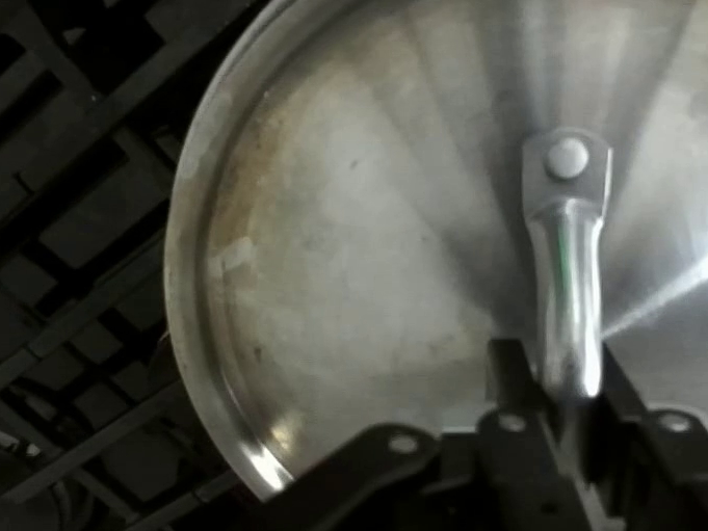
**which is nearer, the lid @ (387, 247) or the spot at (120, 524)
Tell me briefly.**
The lid @ (387, 247).

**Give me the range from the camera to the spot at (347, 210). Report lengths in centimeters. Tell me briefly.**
19.1 cm or so.

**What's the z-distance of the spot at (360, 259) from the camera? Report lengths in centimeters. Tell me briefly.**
Its depth is about 19.2 cm.

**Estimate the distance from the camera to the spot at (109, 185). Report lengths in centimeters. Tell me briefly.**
Looks like 35.0 cm.

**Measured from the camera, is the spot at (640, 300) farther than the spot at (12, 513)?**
no

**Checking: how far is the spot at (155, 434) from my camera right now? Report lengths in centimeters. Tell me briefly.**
Around 38.2 cm.

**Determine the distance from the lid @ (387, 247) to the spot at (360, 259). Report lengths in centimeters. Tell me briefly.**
Straight line: 0.8 cm.

